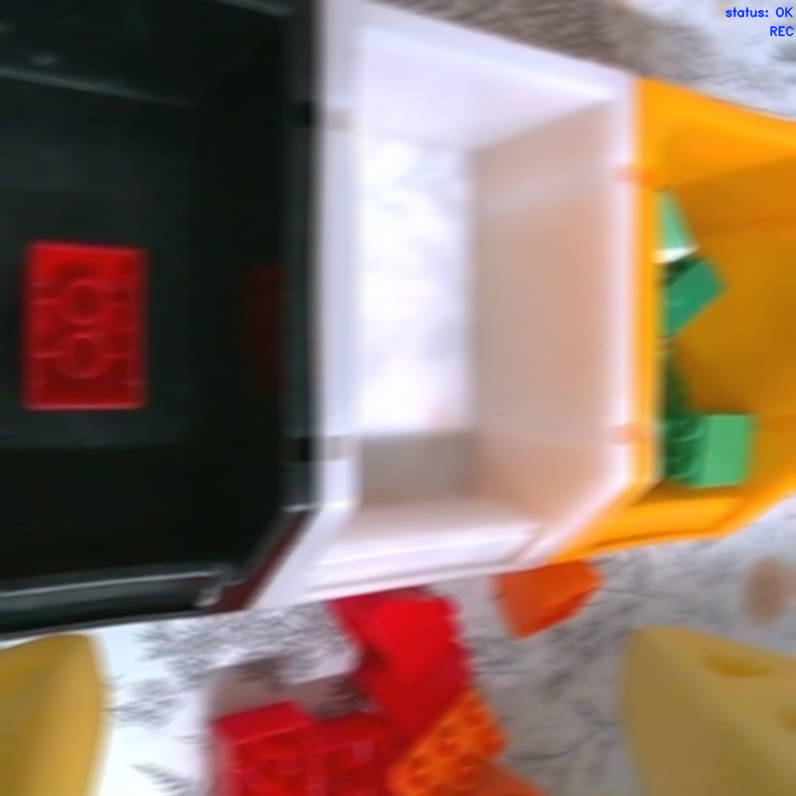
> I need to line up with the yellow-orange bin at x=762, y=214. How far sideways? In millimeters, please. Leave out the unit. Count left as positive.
-177
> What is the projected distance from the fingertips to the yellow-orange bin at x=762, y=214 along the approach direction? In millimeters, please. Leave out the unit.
272
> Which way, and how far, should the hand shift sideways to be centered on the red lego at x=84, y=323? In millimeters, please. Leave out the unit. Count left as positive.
82
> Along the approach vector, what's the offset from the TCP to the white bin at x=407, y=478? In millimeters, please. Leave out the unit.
197
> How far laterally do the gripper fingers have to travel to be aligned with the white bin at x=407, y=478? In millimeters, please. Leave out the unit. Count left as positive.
-19
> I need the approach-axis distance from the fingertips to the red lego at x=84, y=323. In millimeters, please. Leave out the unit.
149
